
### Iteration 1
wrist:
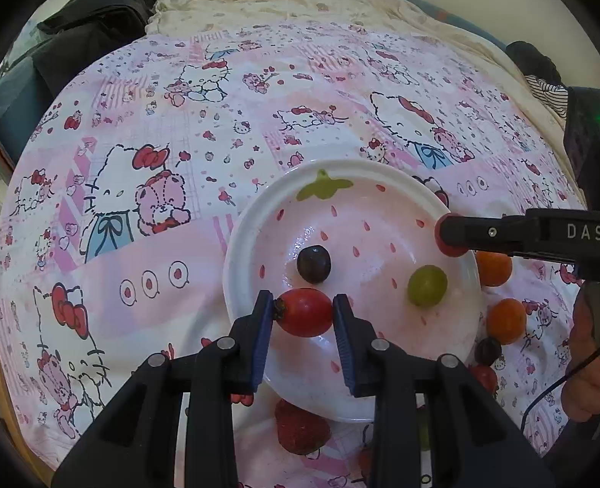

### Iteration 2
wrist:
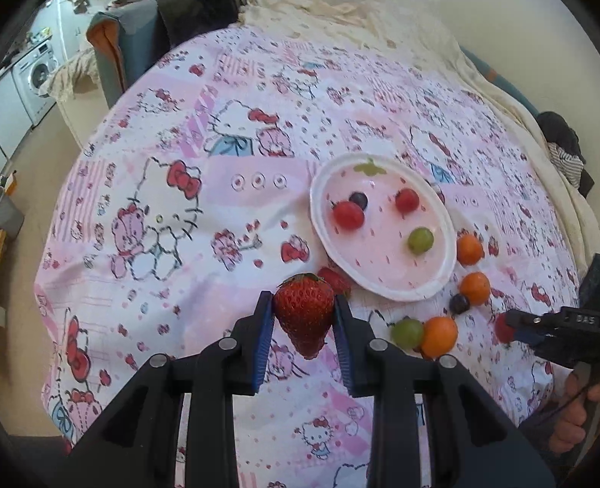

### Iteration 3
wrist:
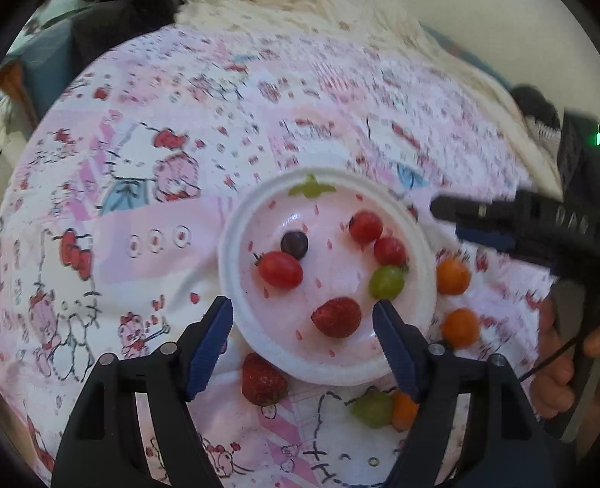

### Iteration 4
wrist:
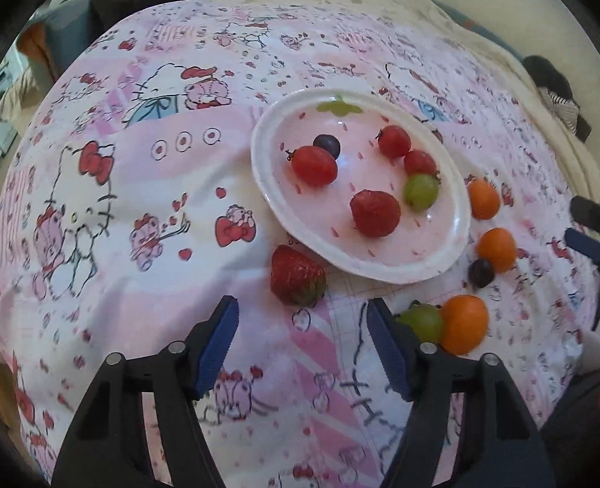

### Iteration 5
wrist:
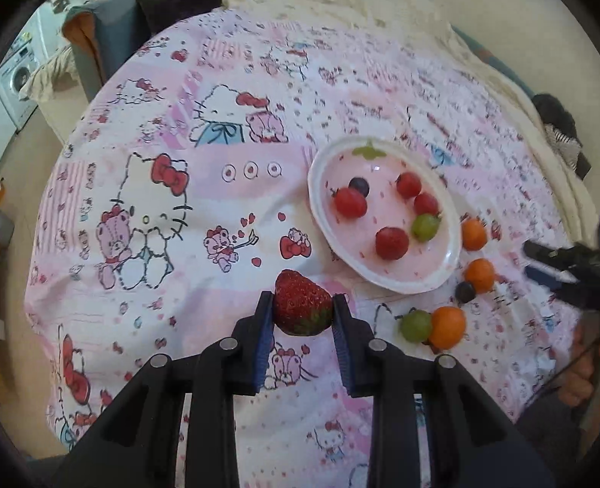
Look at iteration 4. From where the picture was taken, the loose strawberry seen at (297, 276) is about 12.2 centimetres away.
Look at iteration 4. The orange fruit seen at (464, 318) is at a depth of 12.0 centimetres.
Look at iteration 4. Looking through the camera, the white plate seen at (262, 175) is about 14.5 centimetres away.
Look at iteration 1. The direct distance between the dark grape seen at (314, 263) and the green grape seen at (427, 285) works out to 8.6 centimetres.
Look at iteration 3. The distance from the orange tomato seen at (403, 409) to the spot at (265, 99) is 39.0 centimetres.
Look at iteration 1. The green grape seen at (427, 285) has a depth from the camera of 15.3 centimetres.
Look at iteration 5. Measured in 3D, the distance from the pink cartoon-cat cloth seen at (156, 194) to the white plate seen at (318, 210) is 15.2 centimetres.
